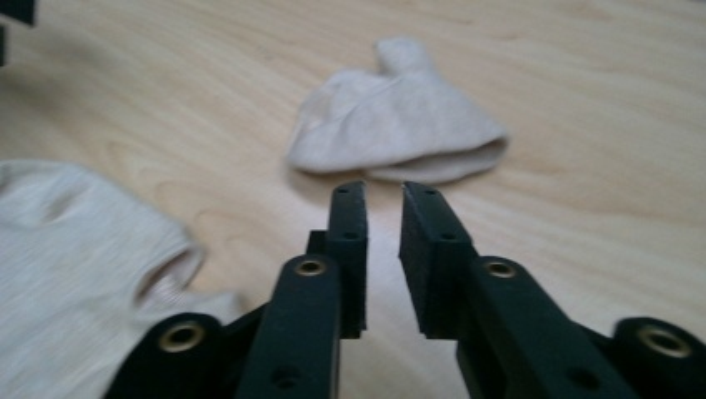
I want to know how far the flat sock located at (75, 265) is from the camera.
I'd estimate 15.2 cm.
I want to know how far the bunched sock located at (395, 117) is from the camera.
I'd estimate 16.7 cm.
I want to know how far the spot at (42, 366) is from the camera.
I'd estimate 12.0 cm.
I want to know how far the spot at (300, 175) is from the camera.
I'd estimate 17.9 cm.
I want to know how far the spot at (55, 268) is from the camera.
I'd estimate 15.2 cm.
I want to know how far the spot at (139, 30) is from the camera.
I'd estimate 25.8 cm.
